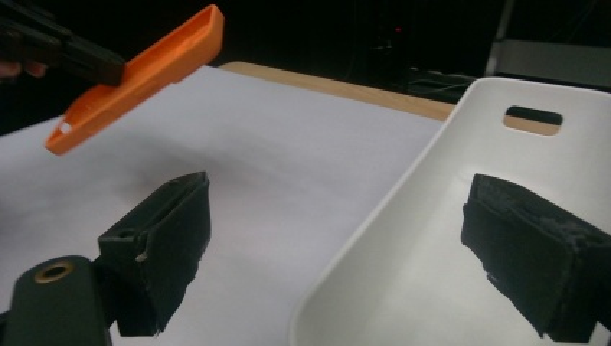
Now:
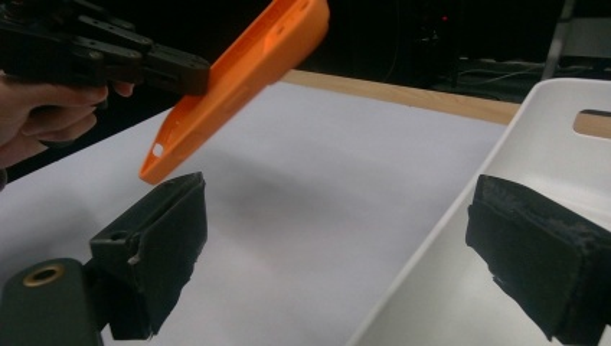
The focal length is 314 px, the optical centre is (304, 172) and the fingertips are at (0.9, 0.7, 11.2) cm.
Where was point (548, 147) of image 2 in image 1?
[483, 139]
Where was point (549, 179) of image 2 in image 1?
[484, 167]
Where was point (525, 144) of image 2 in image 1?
[463, 135]
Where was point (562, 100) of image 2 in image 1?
[495, 96]
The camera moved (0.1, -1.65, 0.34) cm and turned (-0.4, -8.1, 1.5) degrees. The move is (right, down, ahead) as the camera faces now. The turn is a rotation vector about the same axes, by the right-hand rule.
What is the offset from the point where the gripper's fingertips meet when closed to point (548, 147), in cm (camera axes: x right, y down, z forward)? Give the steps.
Match in image 1: (483, 139)
Lens distortion: small
Without the rotation = (483, 139) rotated by (0.4, 8.1, -1.5) degrees = (547, 128)
Disparity in y = 128 − 147 = -19 px
Pixels from centre = 128 − 172 = -44 px
Depth = (focal length × move down − pixels from centre × move ahead) ÷ disparity = (314 × (-1.65) − (-44) × 0.34) ÷ (-19) = (-518.1 − (-14.96)) ÷ (-19) = -503.14 ÷ (-19) = 26.5 cm
Right of the camera ≈ 20.8 cm
Down from the camera ≈ -2.1 cm
From the fingertips = (right, down, depth) − fingertips = (20.8, -2.1, 26.5) − (0.9, 0.7, 11.2) = (19.9, -2.8, 15.3) cm
Between the fingers? no
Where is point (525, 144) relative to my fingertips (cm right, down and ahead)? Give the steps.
Match in image 1: (463, 135)
Lens distortion: small
Without the rotation = (463, 135) rotated by (0.4, 8.1, -1.5) degrees = (522, 124)
Disparity in y = 124 − 144 = -20 px
Pixels from centre = 124 − 172 = -48 px
Depth = (focal length × move down − pixels from centre × move ahead) ÷ disparity = (314 × (-1.65) − (-48) × 0.34) ÷ (-20) = (-518.1 − (-16.32)) ÷ (-20) = -501.78 ÷ (-20) = 25.1 cm
Right of the camera = (x − centre x) × depth ÷ focal length = (525 − 304) × 25.1 ÷ 314 = 17.7 cm
Down from the camera = (y − centre y) × depth ÷ focal length = (144 − 172) × 25.1 ÷ 314 = -2.2 cm
From the fingertips = (right, down, depth) − fingertips = (17.7, -2.2, 25.1) − (0.9, 0.7, 11.2) = (16.8, -2.9, 13.9) cm
Between the fingers? no
